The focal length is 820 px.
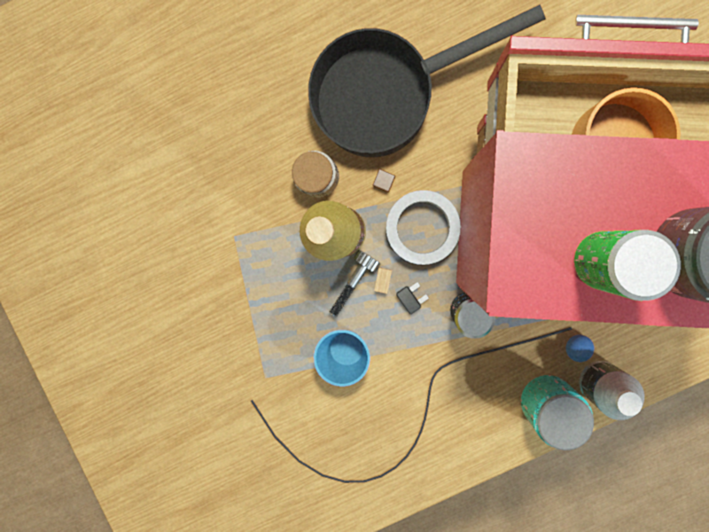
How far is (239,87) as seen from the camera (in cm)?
122.5

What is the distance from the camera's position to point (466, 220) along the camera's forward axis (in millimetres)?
1066

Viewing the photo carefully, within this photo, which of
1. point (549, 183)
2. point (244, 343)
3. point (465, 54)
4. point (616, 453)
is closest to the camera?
point (549, 183)

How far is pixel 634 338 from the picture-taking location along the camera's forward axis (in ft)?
3.942

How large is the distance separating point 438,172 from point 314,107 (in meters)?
0.208

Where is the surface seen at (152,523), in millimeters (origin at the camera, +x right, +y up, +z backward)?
(-310, -396, -1258)

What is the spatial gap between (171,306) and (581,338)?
2.003 feet

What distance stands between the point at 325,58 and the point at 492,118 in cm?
34.0

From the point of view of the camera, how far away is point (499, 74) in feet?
2.792

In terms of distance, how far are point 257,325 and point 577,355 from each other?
471 mm

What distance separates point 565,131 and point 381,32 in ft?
1.226

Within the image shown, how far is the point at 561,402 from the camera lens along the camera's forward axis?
1.066 meters

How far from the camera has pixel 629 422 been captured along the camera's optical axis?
6.896 ft

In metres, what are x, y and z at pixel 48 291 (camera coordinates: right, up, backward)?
(-0.470, -0.039, -1.255)

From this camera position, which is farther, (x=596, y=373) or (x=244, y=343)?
(x=244, y=343)

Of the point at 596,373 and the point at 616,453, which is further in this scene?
the point at 616,453

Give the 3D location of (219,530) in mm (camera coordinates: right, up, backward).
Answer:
(-207, -405, -1252)

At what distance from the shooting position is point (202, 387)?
1.245 meters

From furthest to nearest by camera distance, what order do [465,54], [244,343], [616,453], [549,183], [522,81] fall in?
[616,453], [244,343], [465,54], [522,81], [549,183]

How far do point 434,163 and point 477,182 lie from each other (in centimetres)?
28.5

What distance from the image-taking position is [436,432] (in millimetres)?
1225

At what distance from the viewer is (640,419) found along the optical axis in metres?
2.100
